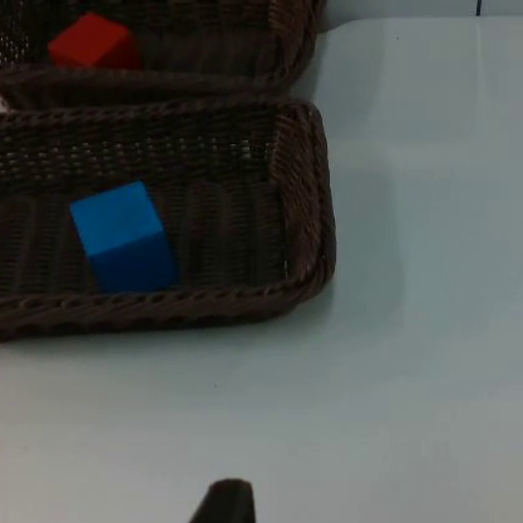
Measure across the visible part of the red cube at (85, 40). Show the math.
Physical size ≈ 6.3 cm
Endpoints: (54, 39), (135, 42)
Size in the image = sqrt((135 - 54)^2 + (42 - 39)^2) = 81 px
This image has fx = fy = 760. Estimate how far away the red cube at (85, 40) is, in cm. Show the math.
Distance from the camera = focal length * physical size / size in the image = 760 * 6.3 / 81 = 59.1 cm
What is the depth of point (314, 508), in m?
0.417
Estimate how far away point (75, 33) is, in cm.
61.6
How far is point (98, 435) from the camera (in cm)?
45.6
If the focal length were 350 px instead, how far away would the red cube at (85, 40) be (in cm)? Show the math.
Distance from the camera = focal length * physical size / size in the image = 350 * 6.3 / 81 = 27.2 cm
